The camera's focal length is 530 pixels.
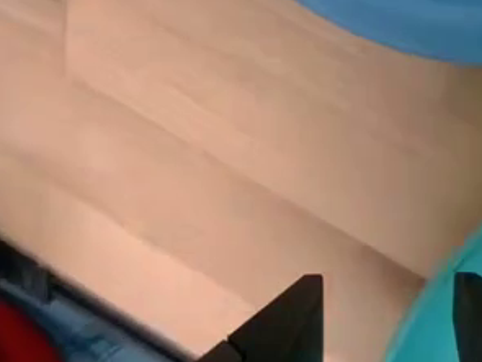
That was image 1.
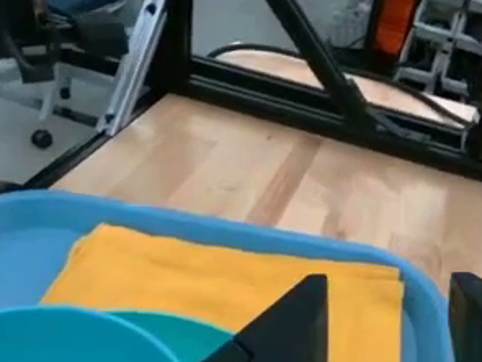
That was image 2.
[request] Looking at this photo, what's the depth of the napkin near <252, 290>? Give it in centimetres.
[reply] 36.9
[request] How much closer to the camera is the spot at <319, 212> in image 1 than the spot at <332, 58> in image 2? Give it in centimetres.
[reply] 38.7
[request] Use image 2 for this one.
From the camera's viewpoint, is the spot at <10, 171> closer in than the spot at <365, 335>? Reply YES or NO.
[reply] NO
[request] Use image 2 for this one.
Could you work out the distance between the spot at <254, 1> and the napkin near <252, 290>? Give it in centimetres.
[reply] 313.4
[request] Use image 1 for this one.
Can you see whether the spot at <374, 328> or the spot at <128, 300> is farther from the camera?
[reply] spot at <128, 300>
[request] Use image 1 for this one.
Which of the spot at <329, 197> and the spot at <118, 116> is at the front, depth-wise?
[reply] spot at <329, 197>
